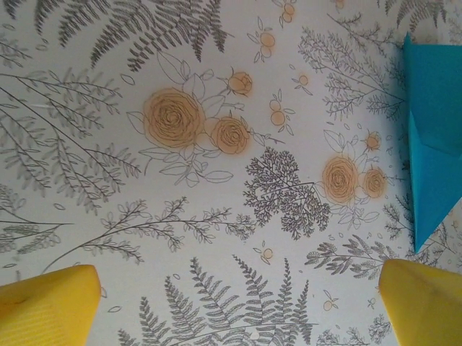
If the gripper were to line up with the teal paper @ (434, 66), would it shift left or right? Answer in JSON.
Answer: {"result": "right"}
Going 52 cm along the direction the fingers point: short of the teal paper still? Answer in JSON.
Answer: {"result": false}
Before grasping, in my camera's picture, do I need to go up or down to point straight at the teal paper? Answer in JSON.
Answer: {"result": "up"}
